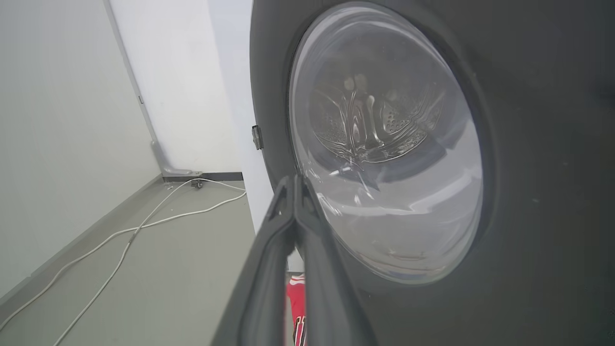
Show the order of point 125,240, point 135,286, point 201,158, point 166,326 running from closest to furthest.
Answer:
point 166,326 < point 135,286 < point 125,240 < point 201,158

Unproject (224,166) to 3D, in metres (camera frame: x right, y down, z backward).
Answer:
(-0.424, 0.002, -1.228)

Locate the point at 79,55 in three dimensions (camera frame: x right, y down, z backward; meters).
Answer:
(-0.820, -0.405, -0.807)

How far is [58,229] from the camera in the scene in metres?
0.742

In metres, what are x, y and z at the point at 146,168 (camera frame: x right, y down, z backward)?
(-0.779, 0.011, -1.133)

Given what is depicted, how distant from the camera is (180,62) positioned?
100.8 centimetres

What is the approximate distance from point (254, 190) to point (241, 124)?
6.41 inches

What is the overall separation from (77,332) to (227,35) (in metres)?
0.839

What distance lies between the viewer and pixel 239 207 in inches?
40.92

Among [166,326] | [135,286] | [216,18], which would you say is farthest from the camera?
[135,286]

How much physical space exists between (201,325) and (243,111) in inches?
21.65

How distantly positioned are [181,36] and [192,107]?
0.298 m

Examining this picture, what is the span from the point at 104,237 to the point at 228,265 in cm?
58.2

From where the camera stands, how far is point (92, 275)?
752 millimetres

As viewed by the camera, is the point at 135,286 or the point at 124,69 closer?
the point at 135,286

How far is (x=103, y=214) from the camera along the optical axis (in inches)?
35.71

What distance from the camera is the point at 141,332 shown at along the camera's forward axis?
57.7 centimetres

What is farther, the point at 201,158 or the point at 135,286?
the point at 201,158

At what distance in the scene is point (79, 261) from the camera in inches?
31.89

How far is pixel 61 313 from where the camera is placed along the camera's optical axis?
2.063 feet

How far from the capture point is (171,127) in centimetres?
115.4

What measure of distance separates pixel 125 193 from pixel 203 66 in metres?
0.658

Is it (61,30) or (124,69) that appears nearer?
(61,30)
